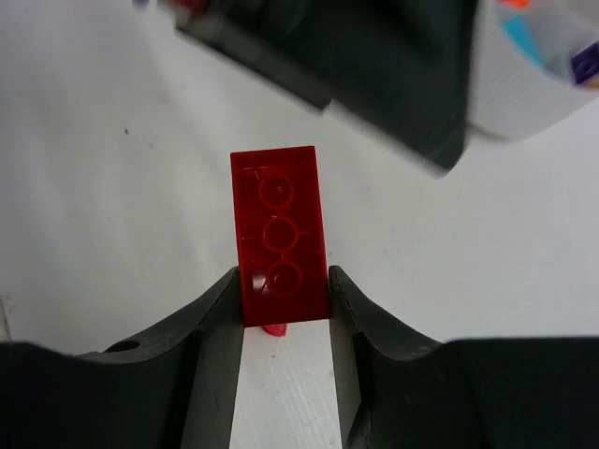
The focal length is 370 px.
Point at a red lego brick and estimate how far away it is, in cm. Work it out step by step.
Location: (282, 254)
Opposite edges: (272, 150), (287, 322)
Span in pixels = sqrt((287 - 272)**2 + (322 - 150)**2) = 173 px
Real span ~ 6.5 cm
Distance = focal length * real span / span in pixels = 370 * 6.5 / 173 = 13.9 cm
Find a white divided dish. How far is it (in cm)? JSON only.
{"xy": [518, 97], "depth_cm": 31.7}
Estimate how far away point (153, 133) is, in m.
0.280
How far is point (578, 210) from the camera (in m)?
0.375
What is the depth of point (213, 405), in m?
0.088
